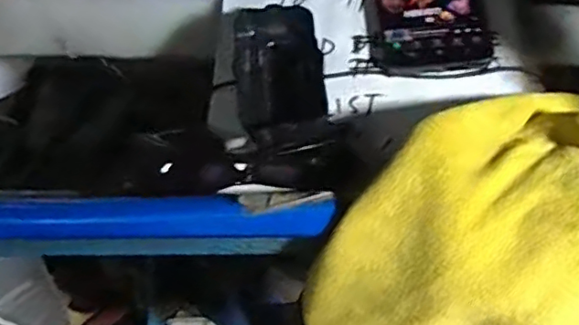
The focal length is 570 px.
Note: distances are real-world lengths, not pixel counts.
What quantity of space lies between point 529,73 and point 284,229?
207mm

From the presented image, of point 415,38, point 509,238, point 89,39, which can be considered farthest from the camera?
point 89,39

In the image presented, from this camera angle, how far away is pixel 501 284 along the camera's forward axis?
11.21 inches

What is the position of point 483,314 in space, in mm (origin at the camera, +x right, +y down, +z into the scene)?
(107, 84, 297)

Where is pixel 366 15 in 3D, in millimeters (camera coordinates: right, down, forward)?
(58, -106, 423)

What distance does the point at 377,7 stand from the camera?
16.57 inches

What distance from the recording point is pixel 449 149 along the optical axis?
11.84 inches

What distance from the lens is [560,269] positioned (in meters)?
0.274

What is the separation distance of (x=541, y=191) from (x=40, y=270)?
721mm

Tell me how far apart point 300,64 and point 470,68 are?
0.383 ft

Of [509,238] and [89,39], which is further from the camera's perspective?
[89,39]

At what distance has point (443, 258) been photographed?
11.46 inches

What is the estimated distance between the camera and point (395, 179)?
303 millimetres

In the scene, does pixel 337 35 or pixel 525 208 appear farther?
pixel 337 35

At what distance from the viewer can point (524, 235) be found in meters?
0.283

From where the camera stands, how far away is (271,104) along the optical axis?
0.375m

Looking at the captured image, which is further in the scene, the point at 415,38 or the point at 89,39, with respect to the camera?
the point at 89,39

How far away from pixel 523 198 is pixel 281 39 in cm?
20.1

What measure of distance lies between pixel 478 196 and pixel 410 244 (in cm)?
4.5

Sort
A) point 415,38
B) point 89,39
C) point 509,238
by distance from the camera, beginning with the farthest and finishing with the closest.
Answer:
1. point 89,39
2. point 415,38
3. point 509,238

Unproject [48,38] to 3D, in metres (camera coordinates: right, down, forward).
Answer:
(-0.175, -0.090, 0.475)

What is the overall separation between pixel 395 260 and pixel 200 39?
0.834ft

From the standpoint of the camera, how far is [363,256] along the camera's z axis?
31.5 cm
